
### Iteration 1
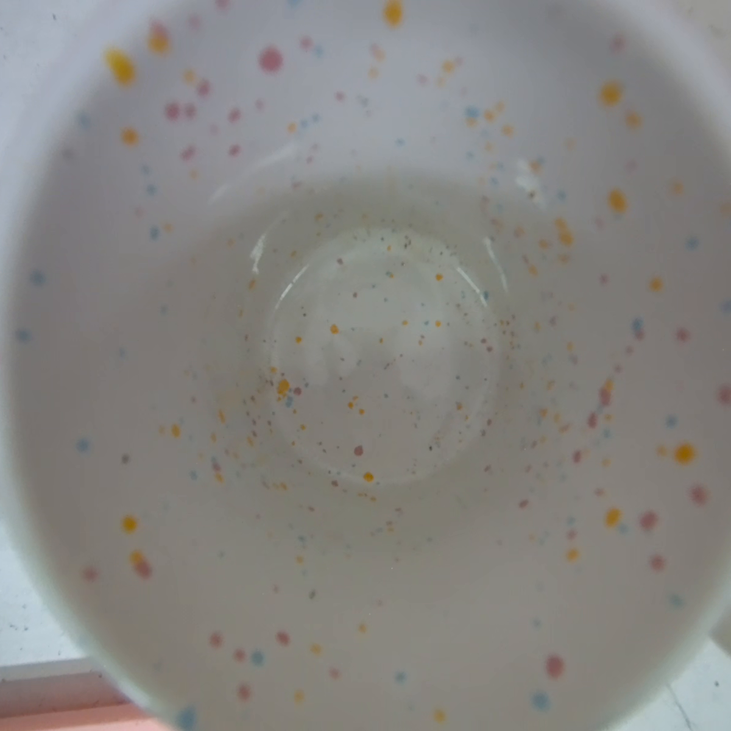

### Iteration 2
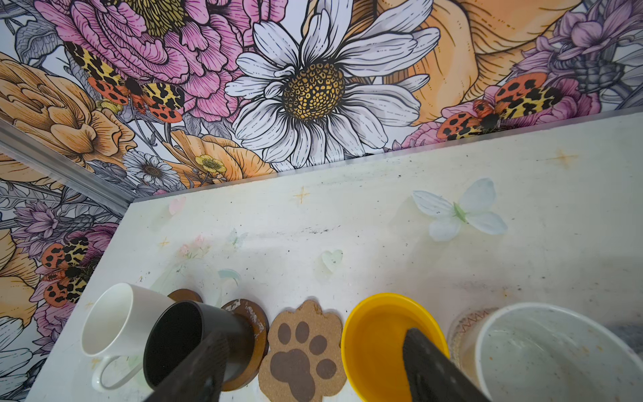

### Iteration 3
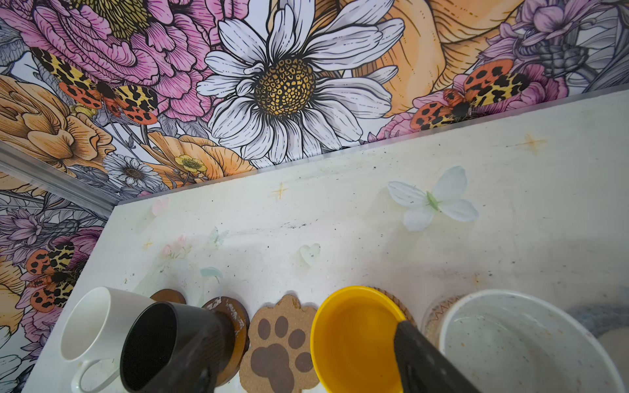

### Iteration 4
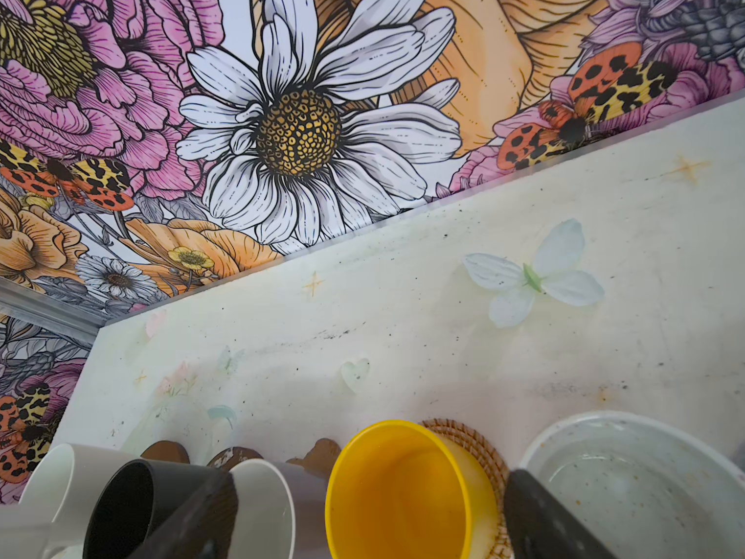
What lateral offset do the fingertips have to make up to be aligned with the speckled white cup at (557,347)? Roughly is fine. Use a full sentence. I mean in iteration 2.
The lateral offset of the speckled white cup at (557,347) from the gripper fingertips is 21 cm to the right.
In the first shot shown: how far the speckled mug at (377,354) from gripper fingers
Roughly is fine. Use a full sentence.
The speckled mug at (377,354) is located 7 cm from the end effector's fingertips.
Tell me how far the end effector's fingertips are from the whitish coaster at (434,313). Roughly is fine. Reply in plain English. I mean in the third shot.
Straight-line range from the fingertips to the whitish coaster at (434,313): 22 cm.
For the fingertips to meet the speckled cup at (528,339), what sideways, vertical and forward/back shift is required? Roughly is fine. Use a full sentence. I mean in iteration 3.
Using the gripper's own axes, the move from the fingertips to the speckled cup at (528,339) is 20 cm to the right, 10 cm down and 6 cm forward.
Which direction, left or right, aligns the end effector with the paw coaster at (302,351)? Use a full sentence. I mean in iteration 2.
Relative to the gripper, the paw coaster at (302,351) is on the left.
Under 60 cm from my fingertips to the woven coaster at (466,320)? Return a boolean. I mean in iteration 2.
True
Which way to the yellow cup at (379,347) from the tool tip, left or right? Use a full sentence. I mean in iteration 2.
With respect to the fingers, the yellow cup at (379,347) is located on the right.
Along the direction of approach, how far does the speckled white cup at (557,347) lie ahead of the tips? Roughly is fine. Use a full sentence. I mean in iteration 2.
The fingertips would draw even with the speckled white cup at (557,347) after a forward move of 6 cm.
